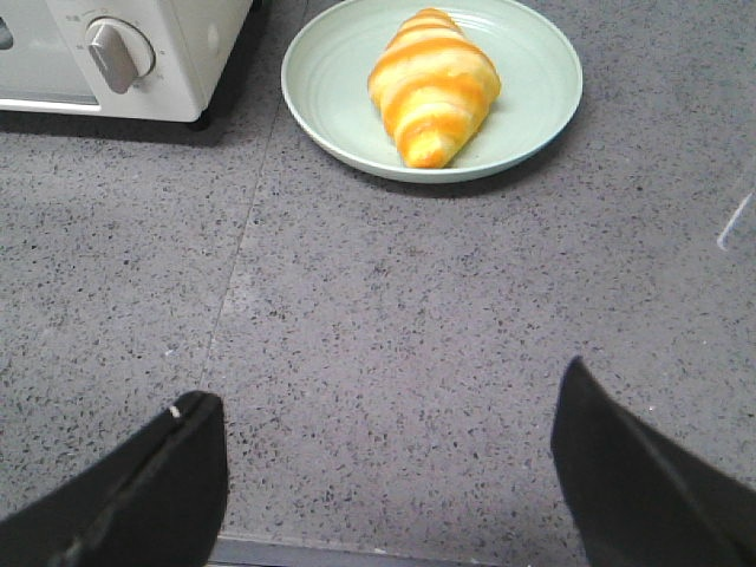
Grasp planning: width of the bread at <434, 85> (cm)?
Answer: about 7.4 cm
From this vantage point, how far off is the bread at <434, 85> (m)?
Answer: about 0.347 m
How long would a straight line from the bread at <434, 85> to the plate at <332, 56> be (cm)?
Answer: about 10.7 cm
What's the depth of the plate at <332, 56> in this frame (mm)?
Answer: about 420 mm
